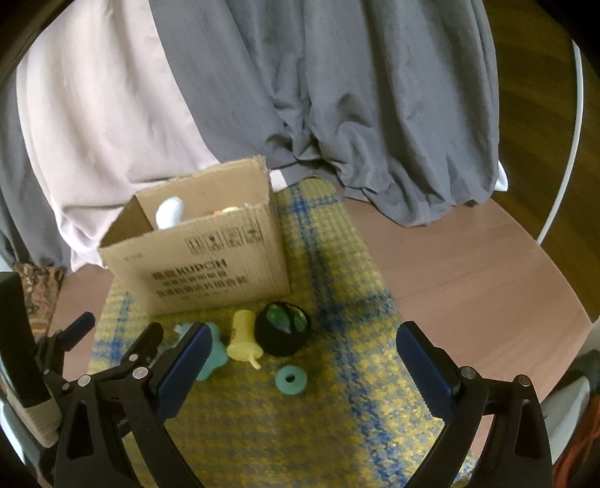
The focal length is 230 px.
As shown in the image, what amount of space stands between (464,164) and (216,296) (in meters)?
0.55

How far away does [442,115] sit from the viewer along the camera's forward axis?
0.35m

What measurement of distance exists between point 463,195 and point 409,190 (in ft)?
0.47

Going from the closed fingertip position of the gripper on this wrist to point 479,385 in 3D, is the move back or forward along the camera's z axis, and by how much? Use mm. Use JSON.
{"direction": "back", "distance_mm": 76}

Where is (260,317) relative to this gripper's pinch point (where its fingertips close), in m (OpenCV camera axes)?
(-0.046, 0.027, 0.111)

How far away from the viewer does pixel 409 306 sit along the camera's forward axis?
29.0cm

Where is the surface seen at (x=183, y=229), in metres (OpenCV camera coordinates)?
(-0.120, -0.029, 0.210)

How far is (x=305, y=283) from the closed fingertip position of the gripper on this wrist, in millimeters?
202

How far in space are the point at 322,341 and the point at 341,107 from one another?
395 mm

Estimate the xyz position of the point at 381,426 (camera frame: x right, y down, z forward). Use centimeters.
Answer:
(8.1, 17.3, 18.2)

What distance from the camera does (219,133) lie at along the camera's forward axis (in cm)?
42.6

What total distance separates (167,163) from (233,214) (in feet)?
1.12

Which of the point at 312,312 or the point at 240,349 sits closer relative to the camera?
the point at 240,349

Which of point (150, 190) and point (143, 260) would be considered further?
point (150, 190)

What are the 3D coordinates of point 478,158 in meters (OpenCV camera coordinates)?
(0.386, -0.217, 0.362)

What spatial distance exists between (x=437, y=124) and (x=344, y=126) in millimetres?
200

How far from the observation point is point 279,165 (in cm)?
50.1

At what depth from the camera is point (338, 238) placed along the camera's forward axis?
393 mm

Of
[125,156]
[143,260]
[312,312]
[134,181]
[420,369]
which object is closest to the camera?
[420,369]

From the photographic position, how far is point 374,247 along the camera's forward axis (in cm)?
37.7

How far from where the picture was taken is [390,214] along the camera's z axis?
42.0 cm

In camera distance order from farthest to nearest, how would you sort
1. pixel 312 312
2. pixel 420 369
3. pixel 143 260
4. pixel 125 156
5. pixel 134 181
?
pixel 134 181 > pixel 125 156 > pixel 312 312 > pixel 143 260 > pixel 420 369

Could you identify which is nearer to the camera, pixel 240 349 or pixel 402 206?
pixel 240 349

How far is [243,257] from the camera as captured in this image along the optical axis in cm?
25.1

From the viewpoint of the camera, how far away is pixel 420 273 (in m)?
0.33

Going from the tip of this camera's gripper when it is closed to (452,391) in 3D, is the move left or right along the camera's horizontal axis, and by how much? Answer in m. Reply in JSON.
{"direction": "right", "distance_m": 0.049}

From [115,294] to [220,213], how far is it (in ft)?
1.19
